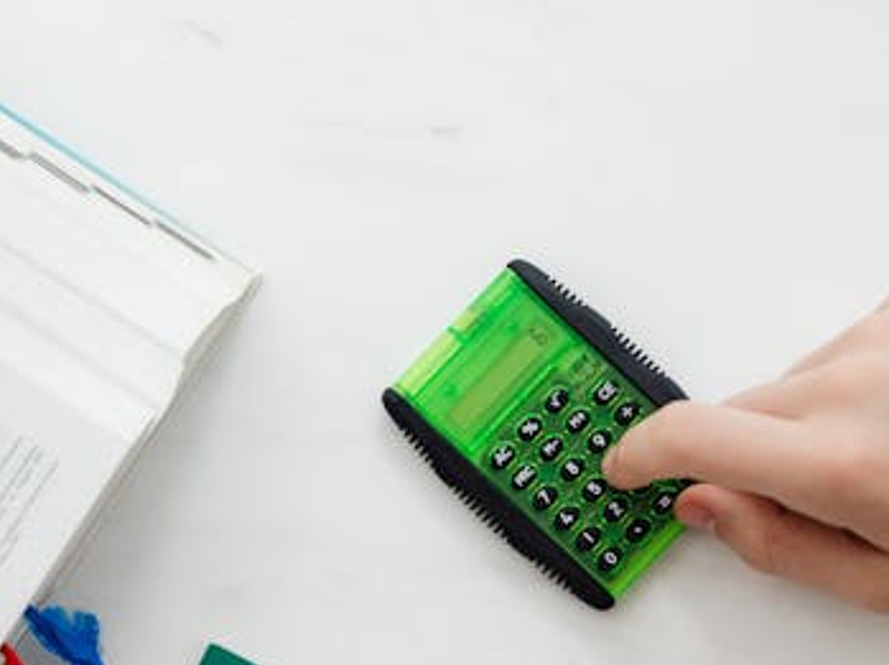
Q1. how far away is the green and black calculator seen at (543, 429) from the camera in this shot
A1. 0.742 m.

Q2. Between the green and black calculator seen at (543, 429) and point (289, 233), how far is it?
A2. 0.114 m.

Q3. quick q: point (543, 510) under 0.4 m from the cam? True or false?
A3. False.

